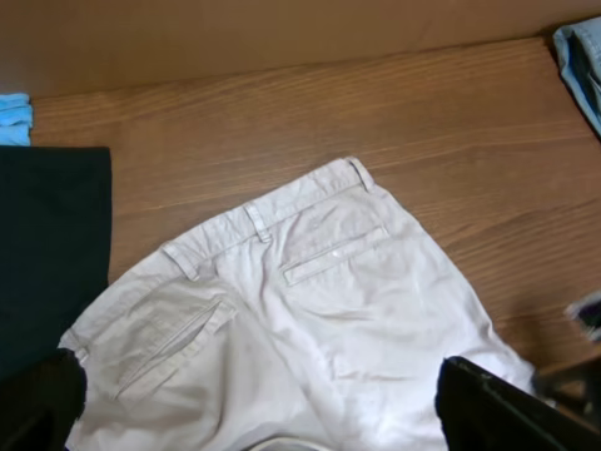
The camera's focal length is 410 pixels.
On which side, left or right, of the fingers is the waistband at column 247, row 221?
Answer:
Left
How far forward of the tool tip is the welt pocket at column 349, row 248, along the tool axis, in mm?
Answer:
362 mm
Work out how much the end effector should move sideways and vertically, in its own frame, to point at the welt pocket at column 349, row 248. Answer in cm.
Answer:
10.8 cm to the right and 17.0 cm down
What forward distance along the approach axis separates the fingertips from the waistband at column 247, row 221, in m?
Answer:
0.372 m
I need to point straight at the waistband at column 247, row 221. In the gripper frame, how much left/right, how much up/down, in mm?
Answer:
16 mm to the left and 137 mm down
